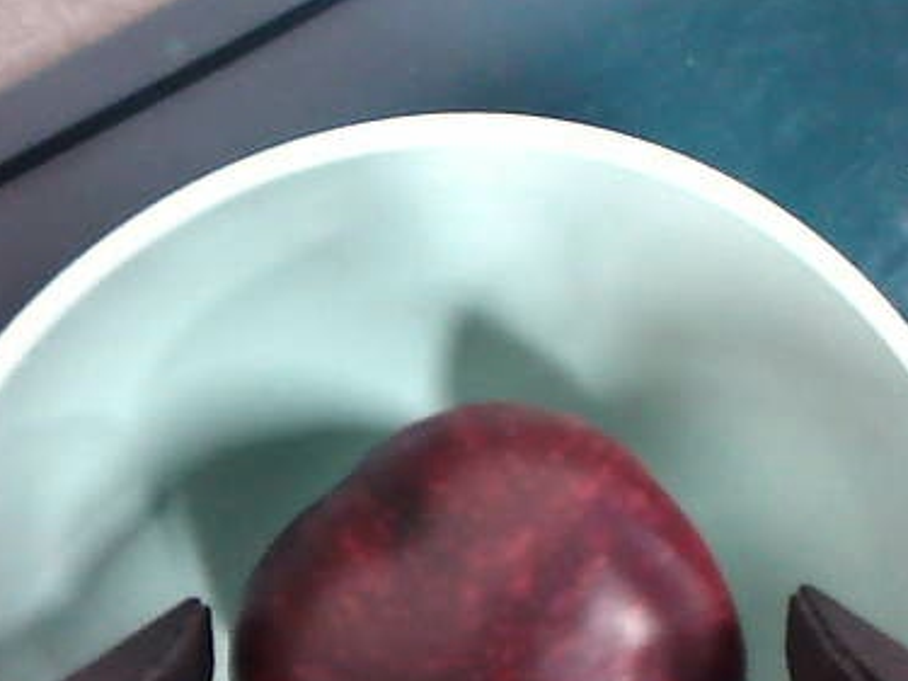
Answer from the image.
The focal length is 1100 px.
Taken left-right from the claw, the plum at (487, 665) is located 0.3 centimeters to the left.
